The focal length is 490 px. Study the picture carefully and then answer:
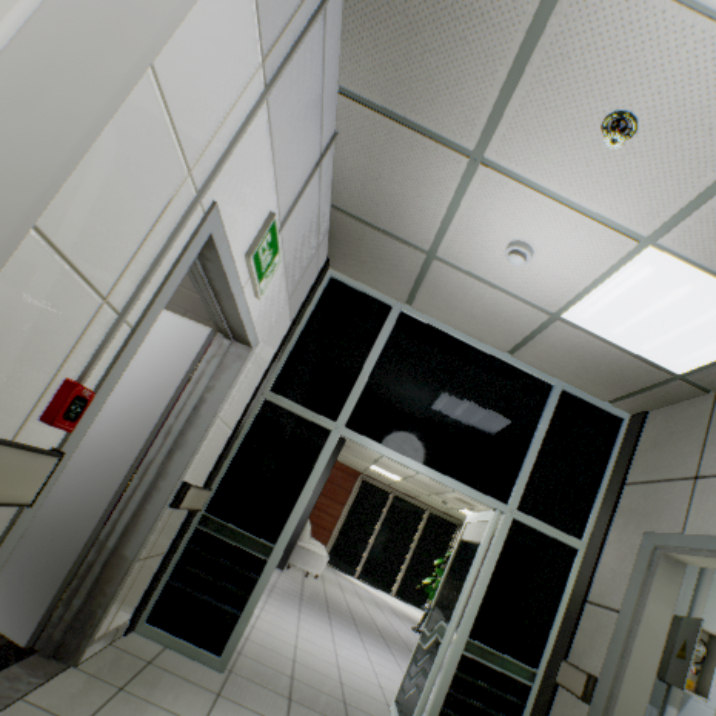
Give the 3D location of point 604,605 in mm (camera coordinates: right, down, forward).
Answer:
(1809, 1824, 3386)

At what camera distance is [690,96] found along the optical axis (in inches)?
76.7

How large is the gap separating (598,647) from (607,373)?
6.72 ft

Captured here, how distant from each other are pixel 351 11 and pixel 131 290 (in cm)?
160

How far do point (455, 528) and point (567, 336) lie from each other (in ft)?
47.5

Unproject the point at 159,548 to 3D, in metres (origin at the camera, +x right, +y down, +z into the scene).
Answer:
(-1.36, 1.32, 3.29)

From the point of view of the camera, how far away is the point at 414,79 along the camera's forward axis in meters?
2.45

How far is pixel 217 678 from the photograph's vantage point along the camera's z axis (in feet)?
10.8

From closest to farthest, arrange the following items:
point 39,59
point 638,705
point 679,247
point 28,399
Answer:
point 39,59 → point 28,399 → point 679,247 → point 638,705

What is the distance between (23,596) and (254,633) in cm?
265

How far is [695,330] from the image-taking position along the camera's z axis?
3018 mm

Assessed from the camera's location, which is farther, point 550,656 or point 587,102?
point 550,656

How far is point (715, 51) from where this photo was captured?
5.89 feet

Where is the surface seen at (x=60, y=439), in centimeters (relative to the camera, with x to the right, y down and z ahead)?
(-96, 27, 160)

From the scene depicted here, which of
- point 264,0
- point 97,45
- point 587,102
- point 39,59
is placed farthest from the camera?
point 587,102

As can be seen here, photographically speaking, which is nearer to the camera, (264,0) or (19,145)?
(19,145)

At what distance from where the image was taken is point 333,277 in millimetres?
4508

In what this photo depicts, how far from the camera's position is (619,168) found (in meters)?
2.34

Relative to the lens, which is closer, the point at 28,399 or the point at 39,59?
the point at 39,59

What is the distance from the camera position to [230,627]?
355 cm

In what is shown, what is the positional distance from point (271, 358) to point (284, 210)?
1.54 m

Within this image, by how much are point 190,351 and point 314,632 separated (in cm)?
450

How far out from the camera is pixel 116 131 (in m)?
1.28
